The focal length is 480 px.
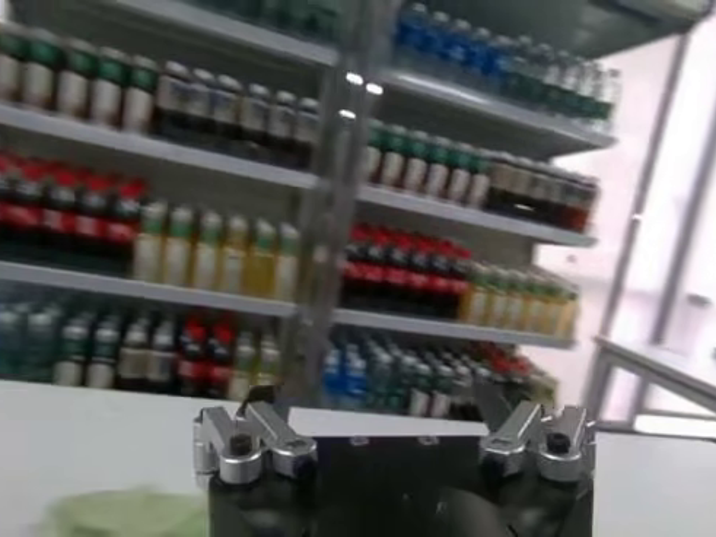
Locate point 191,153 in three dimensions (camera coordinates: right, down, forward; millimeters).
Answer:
(-425, -292, 1229)

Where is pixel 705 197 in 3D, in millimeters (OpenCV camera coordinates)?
(1781, -362, 2465)

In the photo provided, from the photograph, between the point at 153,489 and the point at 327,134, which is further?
the point at 327,134

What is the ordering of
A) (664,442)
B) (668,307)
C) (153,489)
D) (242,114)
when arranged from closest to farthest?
1. (153,489)
2. (664,442)
3. (242,114)
4. (668,307)

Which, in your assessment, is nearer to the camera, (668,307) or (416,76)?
(416,76)

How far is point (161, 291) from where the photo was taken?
1.24 m

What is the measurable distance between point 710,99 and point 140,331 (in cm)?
278.2

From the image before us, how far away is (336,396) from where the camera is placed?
56.57 inches

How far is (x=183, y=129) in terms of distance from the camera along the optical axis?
1.28 metres

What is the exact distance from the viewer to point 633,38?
157.1cm

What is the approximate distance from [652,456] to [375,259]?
917mm

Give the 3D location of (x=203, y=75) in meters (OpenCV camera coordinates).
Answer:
(-0.409, -0.510, 1.273)

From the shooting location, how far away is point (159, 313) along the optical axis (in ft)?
4.91

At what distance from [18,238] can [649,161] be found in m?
1.82

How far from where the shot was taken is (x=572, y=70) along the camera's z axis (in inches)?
63.33

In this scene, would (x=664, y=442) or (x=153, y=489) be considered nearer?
(x=153, y=489)

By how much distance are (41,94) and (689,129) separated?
273.4 cm

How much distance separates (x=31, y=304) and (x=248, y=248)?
0.59 m

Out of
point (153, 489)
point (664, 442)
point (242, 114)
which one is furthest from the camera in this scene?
point (242, 114)

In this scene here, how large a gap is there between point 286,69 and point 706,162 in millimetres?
2214

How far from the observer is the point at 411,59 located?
57.36 inches

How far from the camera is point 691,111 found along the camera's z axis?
94.05 inches

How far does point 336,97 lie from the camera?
1.32 meters
